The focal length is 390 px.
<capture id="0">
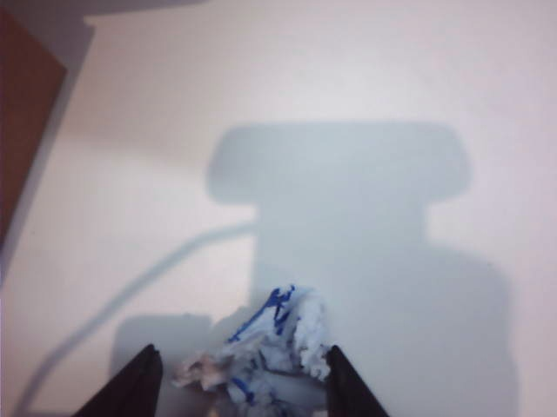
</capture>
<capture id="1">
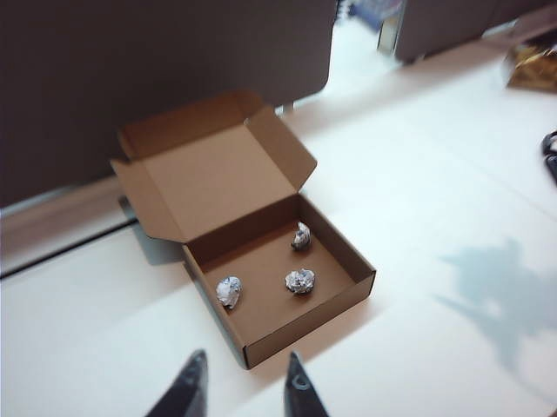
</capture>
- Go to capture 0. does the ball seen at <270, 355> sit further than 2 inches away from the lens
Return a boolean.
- true
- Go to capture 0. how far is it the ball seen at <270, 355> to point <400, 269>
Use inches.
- I'd say 1.9 inches.
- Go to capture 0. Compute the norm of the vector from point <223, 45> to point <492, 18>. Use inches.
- It comes to 3.6 inches.
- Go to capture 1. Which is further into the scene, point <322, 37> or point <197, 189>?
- It would be point <322, 37>.
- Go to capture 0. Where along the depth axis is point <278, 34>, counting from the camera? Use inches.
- It's 5.4 inches away.
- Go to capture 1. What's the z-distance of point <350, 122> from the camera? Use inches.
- About 34.0 inches.
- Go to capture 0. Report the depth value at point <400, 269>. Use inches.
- Estimated at 4.9 inches.
